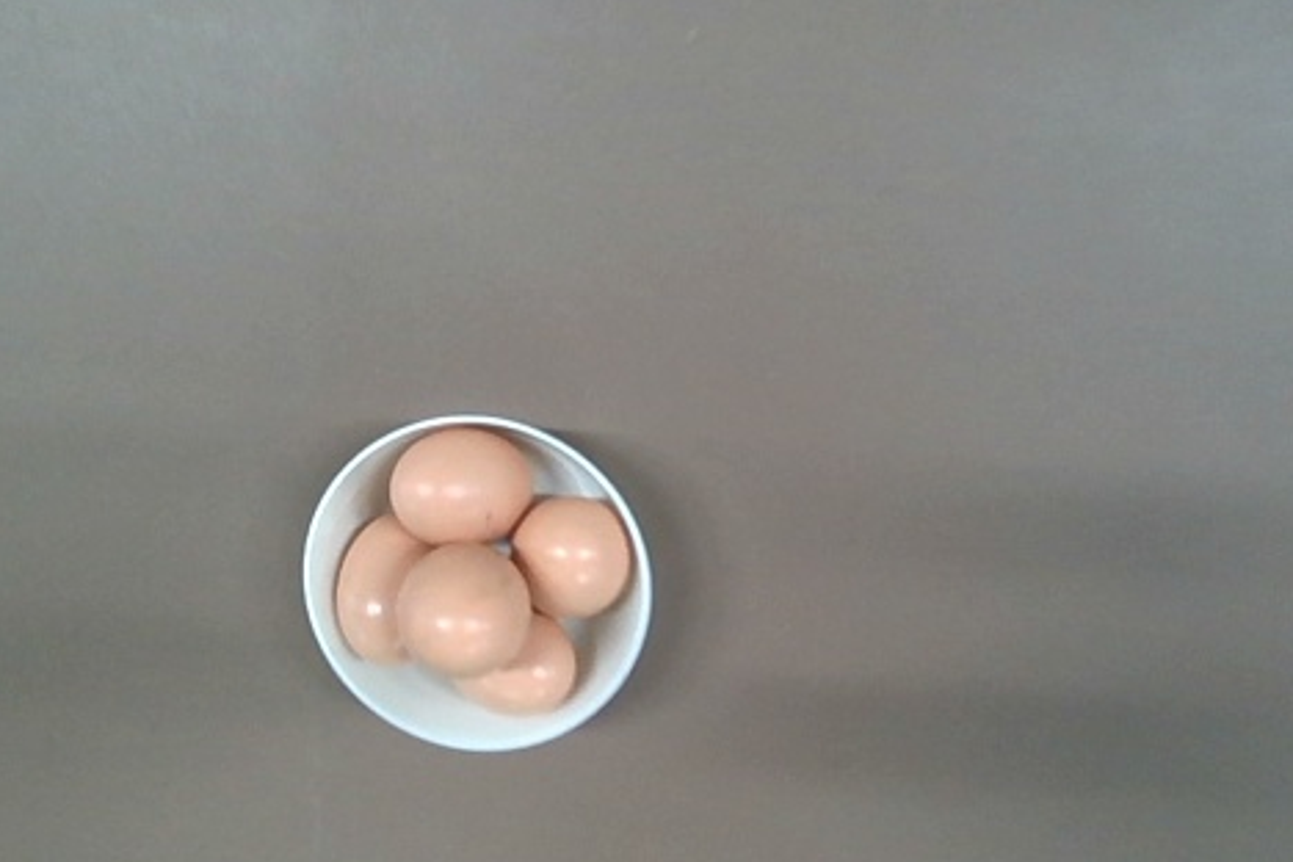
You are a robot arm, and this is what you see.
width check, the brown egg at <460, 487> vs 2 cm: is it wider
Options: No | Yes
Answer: Yes
